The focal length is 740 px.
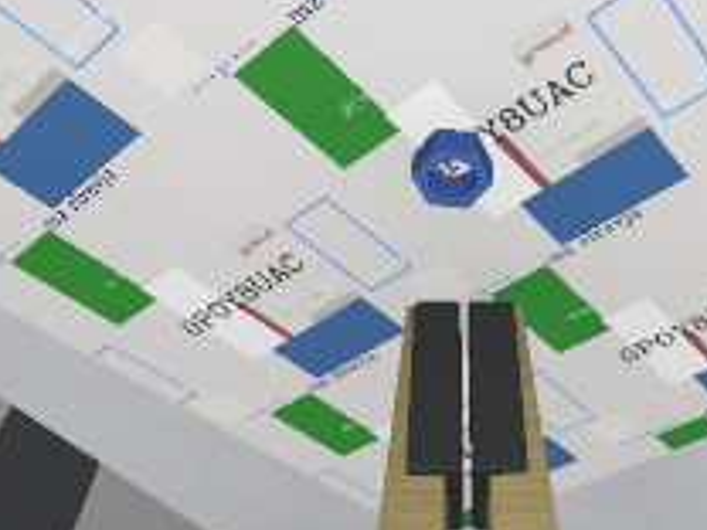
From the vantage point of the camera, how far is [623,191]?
102 millimetres

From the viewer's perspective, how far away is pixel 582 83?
9.0 centimetres

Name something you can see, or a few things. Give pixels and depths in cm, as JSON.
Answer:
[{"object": "nut", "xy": [453, 185], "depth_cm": 10.2}]

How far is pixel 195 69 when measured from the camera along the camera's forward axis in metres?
0.095

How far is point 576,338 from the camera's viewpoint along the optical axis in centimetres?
12.6
